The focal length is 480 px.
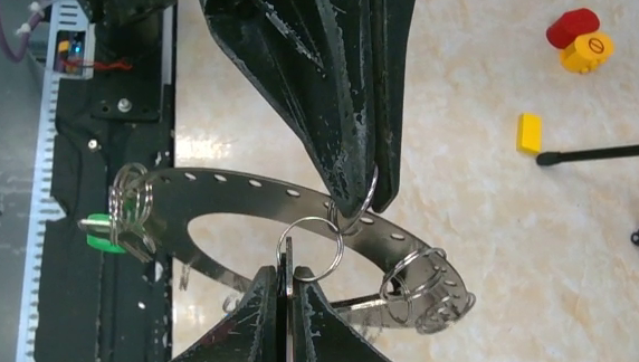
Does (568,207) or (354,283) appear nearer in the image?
(354,283)

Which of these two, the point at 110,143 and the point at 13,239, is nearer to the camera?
the point at 13,239

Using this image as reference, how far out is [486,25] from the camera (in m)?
0.676

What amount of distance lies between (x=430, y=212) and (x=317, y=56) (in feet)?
1.495

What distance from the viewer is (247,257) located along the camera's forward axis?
0.485 m

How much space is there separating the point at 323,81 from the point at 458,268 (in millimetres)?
461

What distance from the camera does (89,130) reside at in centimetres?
48.3

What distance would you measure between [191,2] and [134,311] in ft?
1.175

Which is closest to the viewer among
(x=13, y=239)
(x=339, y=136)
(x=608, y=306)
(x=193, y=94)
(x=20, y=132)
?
(x=339, y=136)

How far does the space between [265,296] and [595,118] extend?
0.681 m

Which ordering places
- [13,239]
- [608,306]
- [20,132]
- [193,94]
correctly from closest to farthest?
1. [13,239]
2. [20,132]
3. [193,94]
4. [608,306]

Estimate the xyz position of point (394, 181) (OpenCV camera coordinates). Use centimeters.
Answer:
(1.9, 0.0, 12.6)

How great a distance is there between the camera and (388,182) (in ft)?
0.410

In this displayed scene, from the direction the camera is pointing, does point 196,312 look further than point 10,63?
No

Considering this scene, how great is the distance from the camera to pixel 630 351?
1.820ft

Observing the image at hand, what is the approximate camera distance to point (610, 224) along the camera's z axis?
61.1 cm

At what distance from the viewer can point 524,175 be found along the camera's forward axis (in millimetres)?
604

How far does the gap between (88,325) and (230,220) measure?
0.165 meters

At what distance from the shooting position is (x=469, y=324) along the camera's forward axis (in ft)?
1.701

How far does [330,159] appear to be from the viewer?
0.128m

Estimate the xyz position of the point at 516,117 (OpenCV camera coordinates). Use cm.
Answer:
(25.2, -8.0, 63.2)

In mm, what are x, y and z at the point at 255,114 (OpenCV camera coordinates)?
(-72, -74, 544)

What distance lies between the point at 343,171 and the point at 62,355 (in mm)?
399
